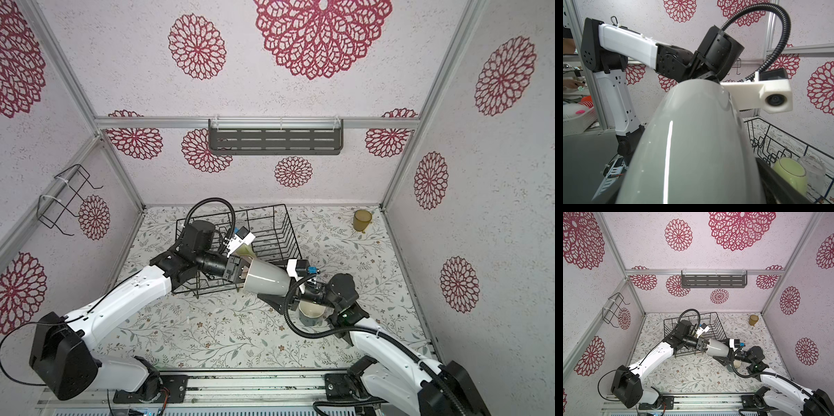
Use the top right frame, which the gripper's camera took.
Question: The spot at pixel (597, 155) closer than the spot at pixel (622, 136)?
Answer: No

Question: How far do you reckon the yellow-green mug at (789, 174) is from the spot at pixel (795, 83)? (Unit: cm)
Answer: About 50.8 cm

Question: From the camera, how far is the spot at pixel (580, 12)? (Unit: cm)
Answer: About 52.4 cm

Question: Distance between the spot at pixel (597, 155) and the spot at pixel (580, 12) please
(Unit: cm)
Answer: About 61.1 cm

